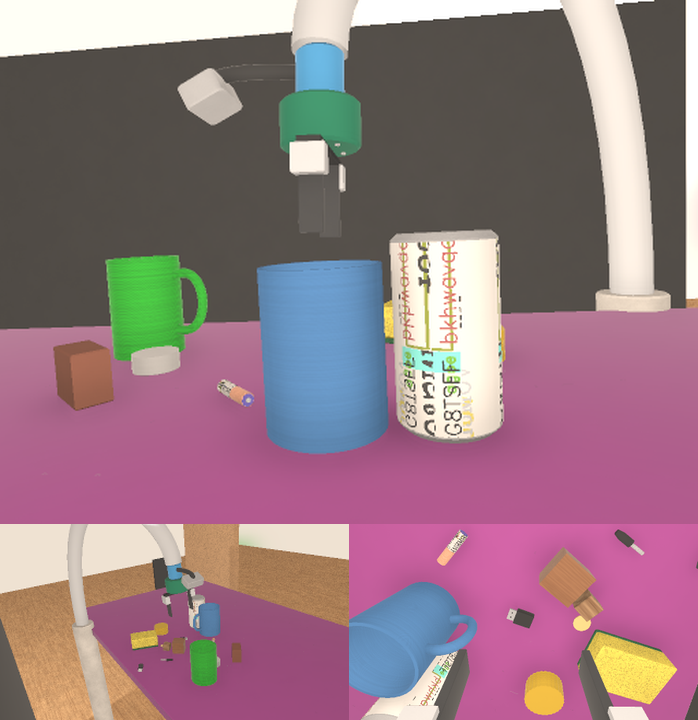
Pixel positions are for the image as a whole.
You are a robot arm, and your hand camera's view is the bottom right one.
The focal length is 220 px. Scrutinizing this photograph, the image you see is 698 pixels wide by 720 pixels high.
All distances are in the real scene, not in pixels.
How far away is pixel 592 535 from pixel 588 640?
130 millimetres

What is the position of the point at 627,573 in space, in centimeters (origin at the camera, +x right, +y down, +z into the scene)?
(11.7, -5.5, 24.0)

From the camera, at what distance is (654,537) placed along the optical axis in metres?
0.221

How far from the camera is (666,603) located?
253mm

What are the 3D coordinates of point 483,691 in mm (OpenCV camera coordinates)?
(-61, 105, 341)

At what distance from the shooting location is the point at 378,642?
0.244 metres

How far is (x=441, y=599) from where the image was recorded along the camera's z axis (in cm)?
24.8

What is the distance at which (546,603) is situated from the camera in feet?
0.869

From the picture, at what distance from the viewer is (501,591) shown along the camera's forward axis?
0.262 m

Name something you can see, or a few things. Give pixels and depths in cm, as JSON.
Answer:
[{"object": "cube", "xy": [587, 606], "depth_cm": 23.8}, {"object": "block", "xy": [565, 577], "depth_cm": 20.8}, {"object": "coin", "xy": [581, 624], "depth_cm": 27.2}, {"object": "plug", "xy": [521, 617], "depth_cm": 26.5}, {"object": "mug", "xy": [407, 624], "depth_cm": 19.2}, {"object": "sponge", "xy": [630, 666], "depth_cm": 25.0}]

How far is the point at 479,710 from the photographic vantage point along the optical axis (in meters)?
0.362

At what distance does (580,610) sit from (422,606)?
0.165 meters

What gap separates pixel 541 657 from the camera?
303mm
